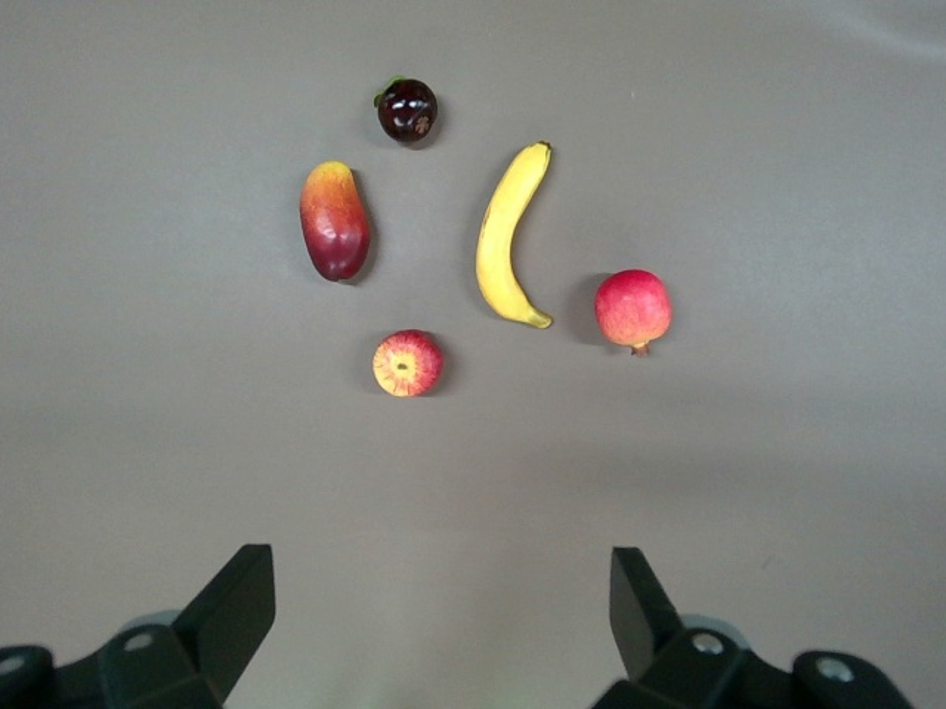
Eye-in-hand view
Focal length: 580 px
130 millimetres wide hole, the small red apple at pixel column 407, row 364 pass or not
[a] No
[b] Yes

[b] Yes

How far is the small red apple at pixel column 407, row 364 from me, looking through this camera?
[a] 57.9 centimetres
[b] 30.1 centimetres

[a] 57.9 centimetres

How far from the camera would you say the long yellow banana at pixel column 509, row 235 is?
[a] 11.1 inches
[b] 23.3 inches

[b] 23.3 inches

